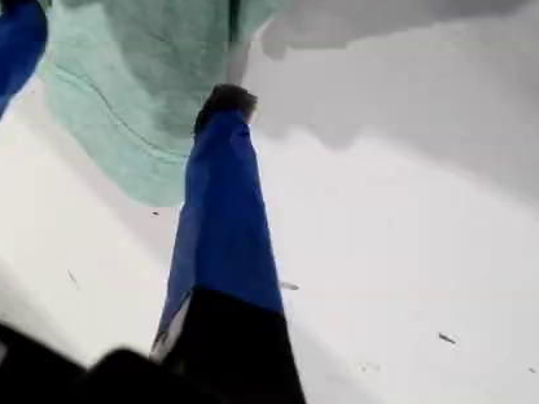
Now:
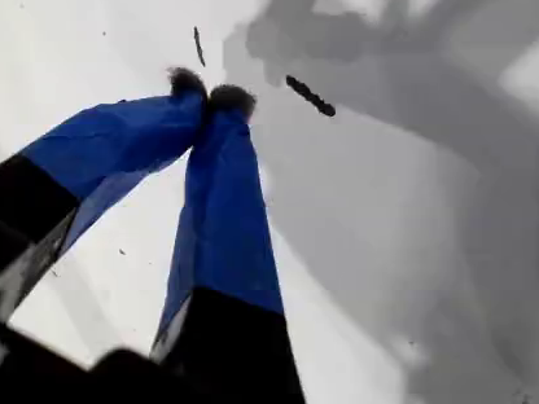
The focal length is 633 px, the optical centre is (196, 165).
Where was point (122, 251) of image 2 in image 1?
[449, 332]
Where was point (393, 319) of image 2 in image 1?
out of view
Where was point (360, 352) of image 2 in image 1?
out of view
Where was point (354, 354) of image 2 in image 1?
out of view
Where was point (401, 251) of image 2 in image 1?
out of view
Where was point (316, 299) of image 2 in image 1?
out of view
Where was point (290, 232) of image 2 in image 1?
out of view
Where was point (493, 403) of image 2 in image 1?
out of view
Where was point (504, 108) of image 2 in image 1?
out of view
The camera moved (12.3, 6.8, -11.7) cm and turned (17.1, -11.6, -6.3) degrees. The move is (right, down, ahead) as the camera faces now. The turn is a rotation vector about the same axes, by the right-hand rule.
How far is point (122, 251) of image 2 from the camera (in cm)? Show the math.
In image 1: (449, 332)
Lens distortion: small
Corrected for the turn = (449, 332) rotated by (-17.1, 11.6, 6.3) degrees = (632, 641)
Shift in x = 632 - 122 = 510 px
Pixels from centre = 632 - 196 = 436 px
Depth = (focal length · move right - pixels from centre · move ahead) / shift = (633 · 12.3 - 436 · (-11.7)) / 510 = (7785.9 - (-5101.2)) / 510 = 12887.1 / 510 = 25.3 cm
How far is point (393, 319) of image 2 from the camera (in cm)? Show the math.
In image 1: out of view, so can't triangulate
Estimated depth ≈ 15.8 cm
